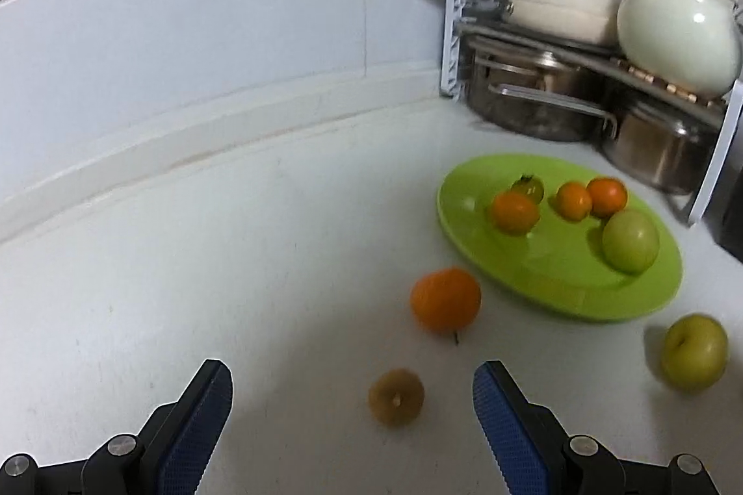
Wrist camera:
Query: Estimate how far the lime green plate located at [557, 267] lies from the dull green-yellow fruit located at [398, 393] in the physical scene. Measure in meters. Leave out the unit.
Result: 0.167
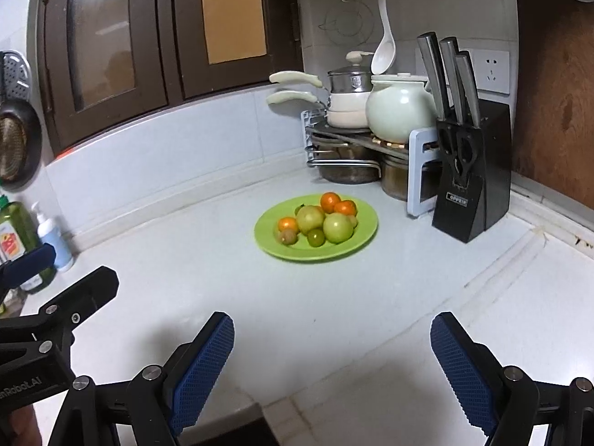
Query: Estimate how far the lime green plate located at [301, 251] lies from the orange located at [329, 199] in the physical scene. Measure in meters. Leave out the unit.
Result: 0.132
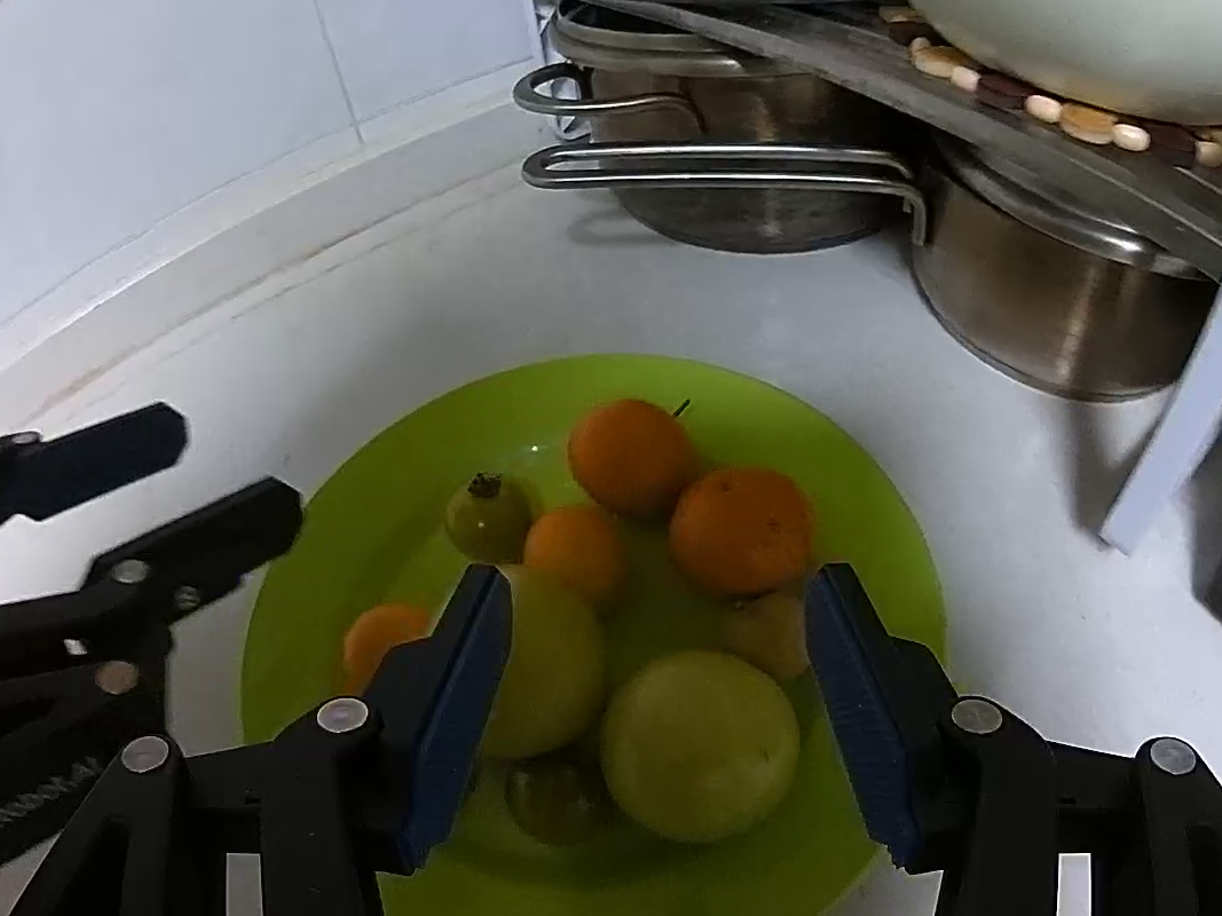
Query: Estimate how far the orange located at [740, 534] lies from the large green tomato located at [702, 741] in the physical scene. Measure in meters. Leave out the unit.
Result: 0.062
